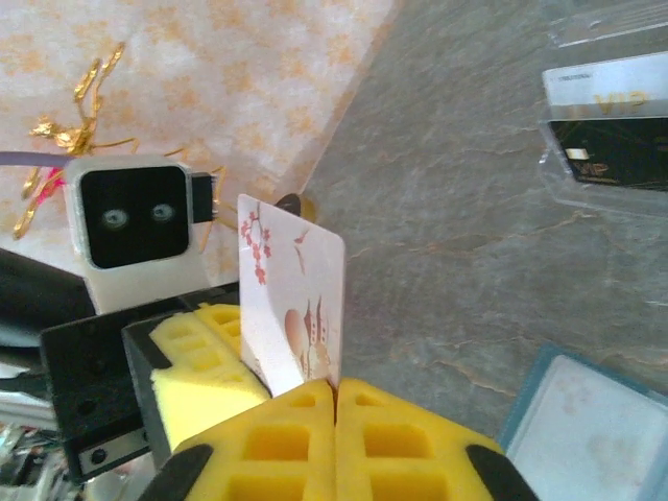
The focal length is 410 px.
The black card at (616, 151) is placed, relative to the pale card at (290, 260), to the right in this shot.
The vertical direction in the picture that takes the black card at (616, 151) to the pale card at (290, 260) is down.
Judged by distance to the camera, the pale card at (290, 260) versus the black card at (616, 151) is closer.
